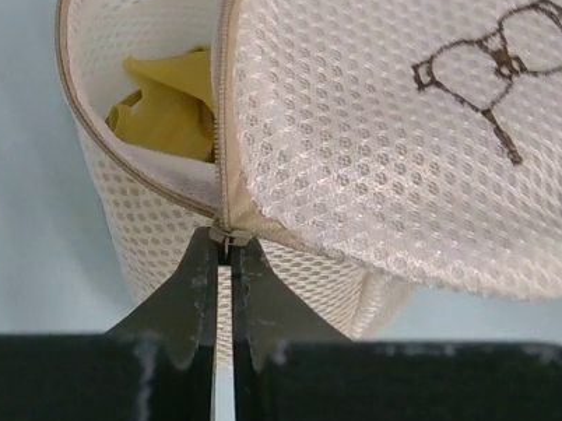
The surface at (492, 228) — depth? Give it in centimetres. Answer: About 13.6 cm from the camera.
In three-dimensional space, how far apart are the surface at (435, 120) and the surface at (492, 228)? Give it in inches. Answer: It comes to 1.2 in.
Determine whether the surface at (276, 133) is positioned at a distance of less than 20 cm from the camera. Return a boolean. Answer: true
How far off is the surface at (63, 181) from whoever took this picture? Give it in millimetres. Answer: I'd estimate 234 mm.
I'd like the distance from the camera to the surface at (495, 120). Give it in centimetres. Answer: Looks like 14.5 cm.
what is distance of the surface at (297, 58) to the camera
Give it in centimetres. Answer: About 13.6 cm.
